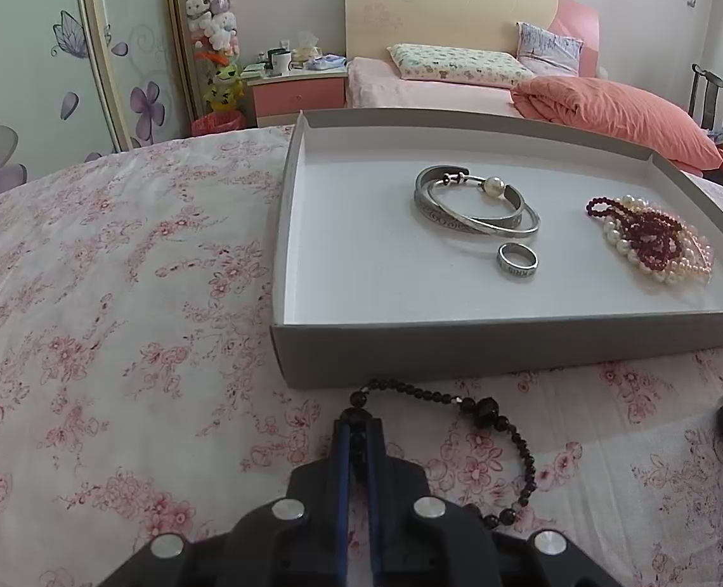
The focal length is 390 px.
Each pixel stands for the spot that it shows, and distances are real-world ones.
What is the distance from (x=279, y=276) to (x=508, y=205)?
6.23 inches

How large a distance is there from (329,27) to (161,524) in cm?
220.9

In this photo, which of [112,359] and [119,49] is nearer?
[112,359]

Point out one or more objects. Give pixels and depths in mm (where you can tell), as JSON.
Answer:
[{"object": "floral desk cloth", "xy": [73, 338], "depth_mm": 154}, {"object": "grey tray", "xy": [485, 347], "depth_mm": 125}, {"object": "black bead bracelet", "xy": [492, 417]}]

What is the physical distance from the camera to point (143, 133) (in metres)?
1.376

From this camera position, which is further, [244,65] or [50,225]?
[244,65]

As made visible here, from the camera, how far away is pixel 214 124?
168.5 centimetres

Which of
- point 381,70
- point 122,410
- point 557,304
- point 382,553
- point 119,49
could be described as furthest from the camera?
point 381,70

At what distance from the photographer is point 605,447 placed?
0.118 m

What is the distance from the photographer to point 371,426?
0.110 m

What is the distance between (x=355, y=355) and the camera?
0.405ft

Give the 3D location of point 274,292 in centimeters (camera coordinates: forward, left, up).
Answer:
(12.9, 2.9, 0.1)

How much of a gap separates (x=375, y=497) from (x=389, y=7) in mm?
2171

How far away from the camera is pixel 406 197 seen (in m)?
0.230

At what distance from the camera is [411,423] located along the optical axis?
0.421 feet

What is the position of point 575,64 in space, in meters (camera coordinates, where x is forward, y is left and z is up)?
(1.695, -1.203, 1.349)

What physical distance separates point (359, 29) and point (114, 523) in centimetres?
215.8

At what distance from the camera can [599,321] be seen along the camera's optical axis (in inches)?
4.72
